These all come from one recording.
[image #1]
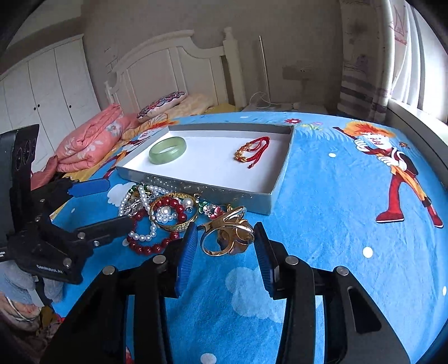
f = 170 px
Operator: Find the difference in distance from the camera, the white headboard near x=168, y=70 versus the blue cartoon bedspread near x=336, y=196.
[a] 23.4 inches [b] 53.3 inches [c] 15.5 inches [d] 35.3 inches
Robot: [d]
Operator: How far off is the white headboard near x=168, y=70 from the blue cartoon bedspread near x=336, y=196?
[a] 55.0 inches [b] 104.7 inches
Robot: [a]
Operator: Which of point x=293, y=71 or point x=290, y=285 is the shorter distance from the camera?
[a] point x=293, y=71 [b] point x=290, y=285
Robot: [b]
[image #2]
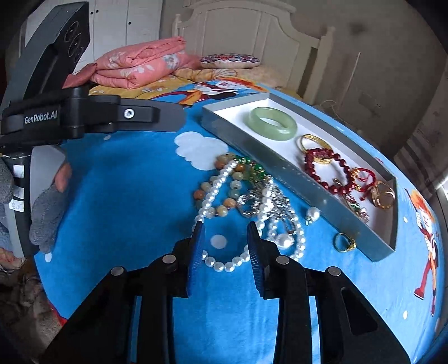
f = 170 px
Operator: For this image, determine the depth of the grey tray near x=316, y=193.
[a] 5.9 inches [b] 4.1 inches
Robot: [a]
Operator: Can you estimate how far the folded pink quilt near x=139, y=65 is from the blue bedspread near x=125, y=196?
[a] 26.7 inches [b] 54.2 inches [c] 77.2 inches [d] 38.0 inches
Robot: [d]
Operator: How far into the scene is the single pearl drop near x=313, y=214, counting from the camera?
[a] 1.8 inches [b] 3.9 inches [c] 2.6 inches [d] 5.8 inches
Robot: [d]
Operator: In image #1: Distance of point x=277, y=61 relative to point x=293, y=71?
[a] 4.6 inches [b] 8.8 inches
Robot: [a]
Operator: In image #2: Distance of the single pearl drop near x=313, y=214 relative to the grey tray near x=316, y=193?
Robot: 0.8 inches
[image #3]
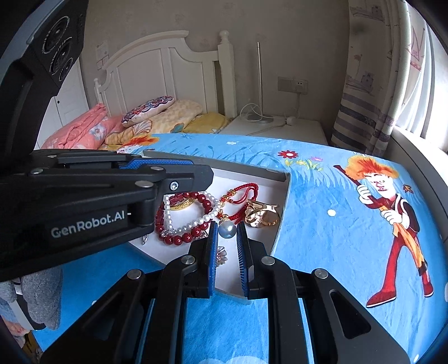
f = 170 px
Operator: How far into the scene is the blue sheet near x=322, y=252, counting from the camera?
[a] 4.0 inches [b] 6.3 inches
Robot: [b]
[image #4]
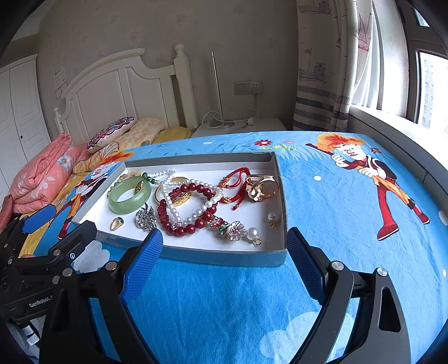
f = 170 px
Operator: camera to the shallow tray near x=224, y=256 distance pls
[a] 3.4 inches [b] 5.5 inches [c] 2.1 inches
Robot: [b]
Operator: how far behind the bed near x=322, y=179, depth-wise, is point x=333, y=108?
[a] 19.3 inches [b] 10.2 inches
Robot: [b]
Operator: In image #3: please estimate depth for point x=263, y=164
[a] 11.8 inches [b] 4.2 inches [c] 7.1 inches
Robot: [a]
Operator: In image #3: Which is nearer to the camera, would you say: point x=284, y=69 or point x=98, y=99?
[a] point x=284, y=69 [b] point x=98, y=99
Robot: [a]
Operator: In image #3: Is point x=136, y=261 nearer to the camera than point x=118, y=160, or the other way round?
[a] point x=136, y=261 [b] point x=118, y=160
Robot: [b]
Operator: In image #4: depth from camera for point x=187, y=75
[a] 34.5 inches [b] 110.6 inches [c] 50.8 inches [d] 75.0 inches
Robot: [a]
